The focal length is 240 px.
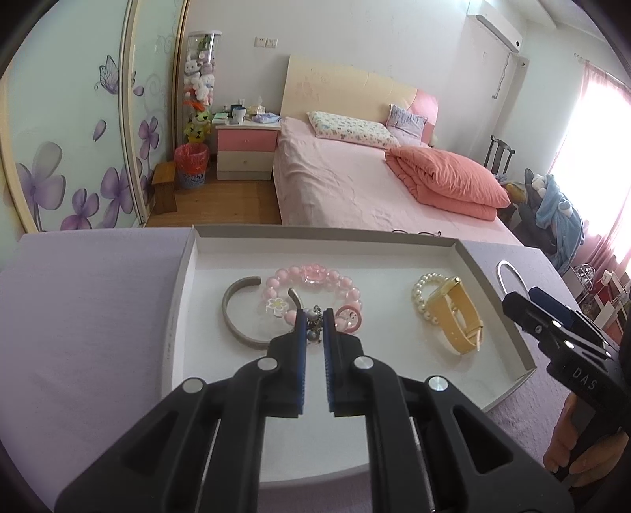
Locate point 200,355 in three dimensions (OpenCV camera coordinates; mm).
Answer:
(-85, 73, 154)

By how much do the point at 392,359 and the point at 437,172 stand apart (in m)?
1.109

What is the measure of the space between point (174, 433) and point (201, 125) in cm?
192.9

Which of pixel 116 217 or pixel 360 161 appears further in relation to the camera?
pixel 360 161

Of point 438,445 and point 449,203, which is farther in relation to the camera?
point 449,203

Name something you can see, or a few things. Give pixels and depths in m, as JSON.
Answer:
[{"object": "grey cuff", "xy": [233, 316], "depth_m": 0.183}]

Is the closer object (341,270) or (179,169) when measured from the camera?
(341,270)

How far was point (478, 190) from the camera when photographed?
107.3 centimetres

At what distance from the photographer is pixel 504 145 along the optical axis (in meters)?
1.783

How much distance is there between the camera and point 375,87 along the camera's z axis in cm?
165.5

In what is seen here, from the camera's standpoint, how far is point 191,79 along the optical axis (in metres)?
1.200

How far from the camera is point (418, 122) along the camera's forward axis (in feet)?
5.975

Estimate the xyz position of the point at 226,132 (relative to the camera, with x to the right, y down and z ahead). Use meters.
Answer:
(-0.623, -0.872, 1.461)

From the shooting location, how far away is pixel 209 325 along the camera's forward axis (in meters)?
0.173

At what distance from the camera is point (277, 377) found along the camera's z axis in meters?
0.072

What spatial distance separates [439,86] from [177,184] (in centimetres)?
253.1

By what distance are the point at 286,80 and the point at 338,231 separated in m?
1.847

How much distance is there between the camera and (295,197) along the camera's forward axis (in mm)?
1084
